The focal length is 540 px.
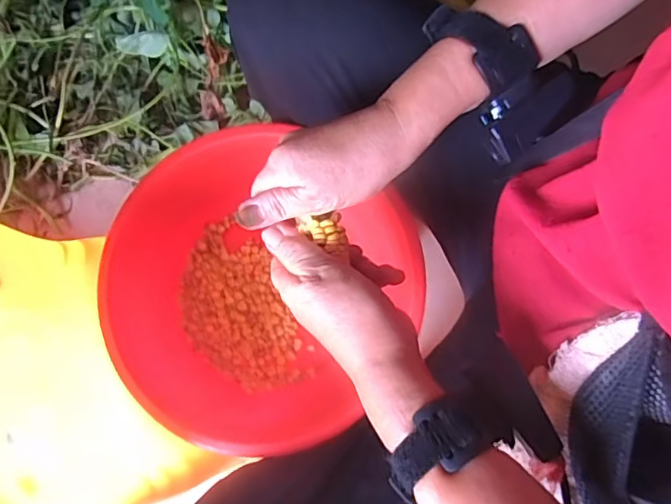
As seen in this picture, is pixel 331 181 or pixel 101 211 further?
pixel 101 211

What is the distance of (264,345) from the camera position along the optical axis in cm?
53.6

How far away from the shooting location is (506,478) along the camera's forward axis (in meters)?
0.279

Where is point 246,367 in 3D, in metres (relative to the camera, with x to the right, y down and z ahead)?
(-0.088, 0.114, 0.536)

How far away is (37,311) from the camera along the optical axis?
0.437m

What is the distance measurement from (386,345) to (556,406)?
0.123 meters

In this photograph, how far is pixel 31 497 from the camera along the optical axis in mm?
342

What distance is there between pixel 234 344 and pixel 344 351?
0.774ft

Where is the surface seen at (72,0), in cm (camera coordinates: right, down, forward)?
(-41.1, -39.3, 84.6)

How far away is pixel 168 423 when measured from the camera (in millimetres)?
458

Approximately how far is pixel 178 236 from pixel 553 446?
0.381 metres

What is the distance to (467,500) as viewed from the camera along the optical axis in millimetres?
269

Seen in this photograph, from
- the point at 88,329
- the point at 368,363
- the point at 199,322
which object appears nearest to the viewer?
the point at 368,363

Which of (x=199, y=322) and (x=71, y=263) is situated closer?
(x=71, y=263)

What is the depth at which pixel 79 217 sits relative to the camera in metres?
0.829

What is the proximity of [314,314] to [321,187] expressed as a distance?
0.081 meters

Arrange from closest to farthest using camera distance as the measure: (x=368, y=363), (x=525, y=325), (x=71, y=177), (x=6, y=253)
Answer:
(x=368, y=363) → (x=525, y=325) → (x=6, y=253) → (x=71, y=177)

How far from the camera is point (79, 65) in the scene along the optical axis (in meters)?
0.861

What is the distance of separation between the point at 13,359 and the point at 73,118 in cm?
57.1

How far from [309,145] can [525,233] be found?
0.504ft

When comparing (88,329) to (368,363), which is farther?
(88,329)

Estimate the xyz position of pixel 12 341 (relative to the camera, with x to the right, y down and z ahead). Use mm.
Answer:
(-239, 66, 401)

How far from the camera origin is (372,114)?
34.8 cm
